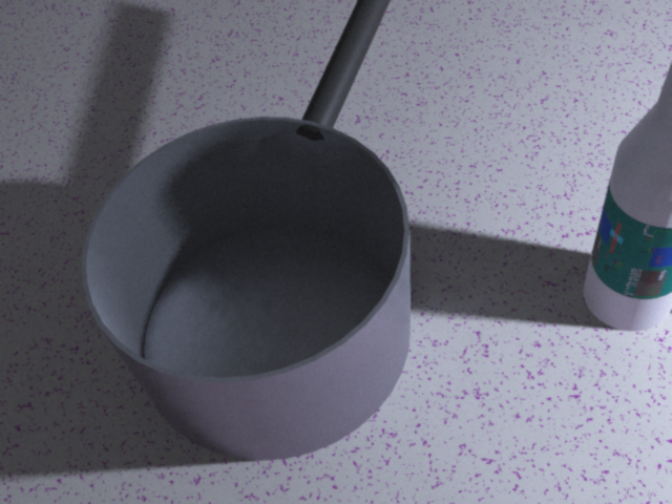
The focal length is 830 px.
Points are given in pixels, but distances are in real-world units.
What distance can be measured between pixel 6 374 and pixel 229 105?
0.975 feet

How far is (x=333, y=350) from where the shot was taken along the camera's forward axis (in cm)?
44.7

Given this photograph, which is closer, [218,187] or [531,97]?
[218,187]

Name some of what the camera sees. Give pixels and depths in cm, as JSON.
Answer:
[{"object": "pot", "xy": [260, 274], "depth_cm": 61.9}]

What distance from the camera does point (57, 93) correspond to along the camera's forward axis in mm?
771

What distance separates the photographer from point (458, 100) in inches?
28.01

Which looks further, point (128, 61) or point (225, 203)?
point (128, 61)

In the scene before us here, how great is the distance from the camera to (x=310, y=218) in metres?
0.633

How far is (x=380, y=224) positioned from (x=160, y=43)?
35.3 centimetres

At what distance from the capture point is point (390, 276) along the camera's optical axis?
60.5 centimetres

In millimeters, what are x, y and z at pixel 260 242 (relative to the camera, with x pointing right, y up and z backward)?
(-58, 8, -637)

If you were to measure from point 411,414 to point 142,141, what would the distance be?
0.348m

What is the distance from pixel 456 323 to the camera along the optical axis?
0.581 meters

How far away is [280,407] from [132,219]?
0.175 m

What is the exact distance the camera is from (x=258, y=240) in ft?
2.093

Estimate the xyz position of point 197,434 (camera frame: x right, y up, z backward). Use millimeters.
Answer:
(-87, -115, -523)

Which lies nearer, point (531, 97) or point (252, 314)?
point (252, 314)

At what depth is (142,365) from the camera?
0.458 m
